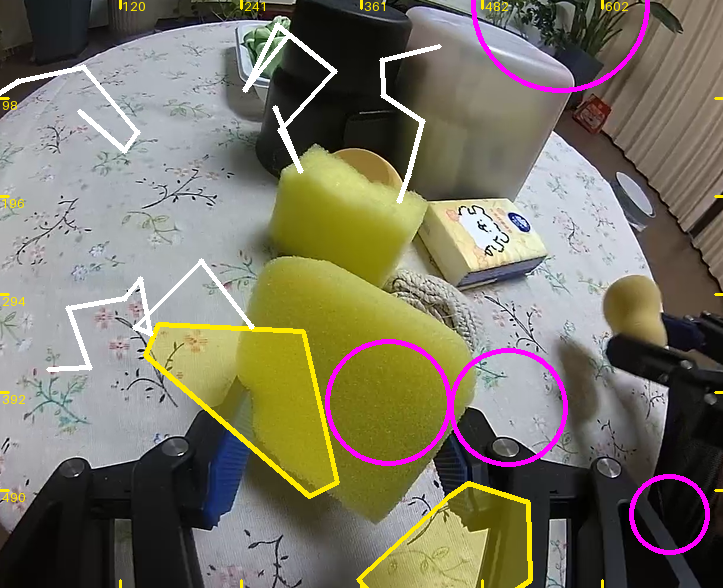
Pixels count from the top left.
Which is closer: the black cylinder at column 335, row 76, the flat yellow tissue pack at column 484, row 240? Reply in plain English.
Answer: For the black cylinder at column 335, row 76 versus the flat yellow tissue pack at column 484, row 240, closer to the camera is the black cylinder.
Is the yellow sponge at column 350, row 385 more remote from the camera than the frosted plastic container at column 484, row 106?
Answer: No
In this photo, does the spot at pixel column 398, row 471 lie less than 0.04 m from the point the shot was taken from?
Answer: No
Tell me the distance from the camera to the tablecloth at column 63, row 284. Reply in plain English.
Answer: The tablecloth at column 63, row 284 has a depth from the camera of 0.136 m.
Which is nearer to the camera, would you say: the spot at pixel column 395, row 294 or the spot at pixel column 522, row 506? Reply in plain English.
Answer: Between the spot at pixel column 522, row 506 and the spot at pixel column 395, row 294, the nearer to the camera turns out to be the spot at pixel column 522, row 506.
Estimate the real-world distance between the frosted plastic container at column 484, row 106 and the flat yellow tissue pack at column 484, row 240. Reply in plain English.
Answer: The segment joining the frosted plastic container at column 484, row 106 and the flat yellow tissue pack at column 484, row 240 has a length of 0.077 m.
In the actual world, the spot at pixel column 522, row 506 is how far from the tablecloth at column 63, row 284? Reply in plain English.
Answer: The direct distance between the spot at pixel column 522, row 506 and the tablecloth at column 63, row 284 works out to 0.199 m.
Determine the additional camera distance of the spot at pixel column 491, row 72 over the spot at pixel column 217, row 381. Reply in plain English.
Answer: Depth-wise, the spot at pixel column 491, row 72 exceeds the spot at pixel column 217, row 381 by 0.023 m.
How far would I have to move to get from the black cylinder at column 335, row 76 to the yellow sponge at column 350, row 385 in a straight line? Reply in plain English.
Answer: The black cylinder at column 335, row 76 and the yellow sponge at column 350, row 385 sit about 0.158 m from each other.
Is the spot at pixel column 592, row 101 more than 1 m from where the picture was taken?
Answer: Yes
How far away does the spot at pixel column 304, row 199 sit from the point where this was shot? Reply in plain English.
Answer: From the lens, the spot at pixel column 304, row 199 is about 0.153 m away.
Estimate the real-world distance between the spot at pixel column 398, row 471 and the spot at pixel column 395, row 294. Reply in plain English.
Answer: Straight-line distance, the spot at pixel column 398, row 471 to the spot at pixel column 395, row 294: 0.092 m.
